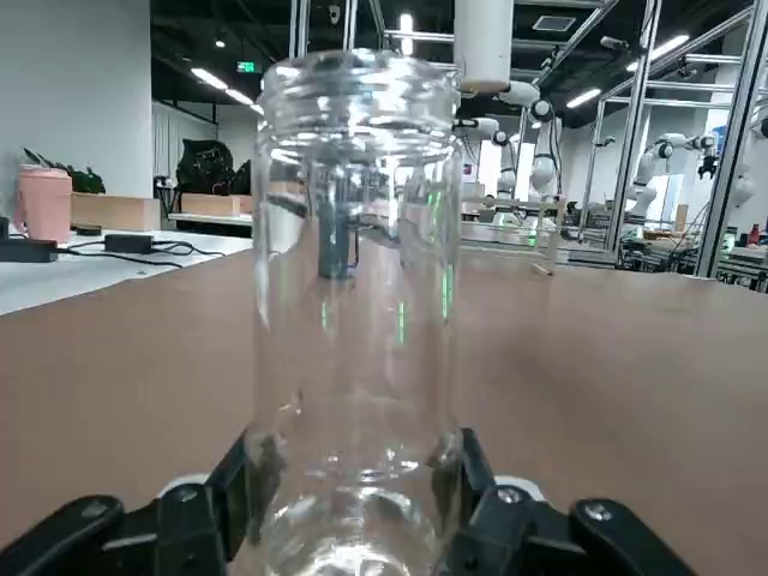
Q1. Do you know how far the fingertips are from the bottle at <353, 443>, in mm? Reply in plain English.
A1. The separation between the fingertips and the bottle at <353, 443> measures 53 millimetres.

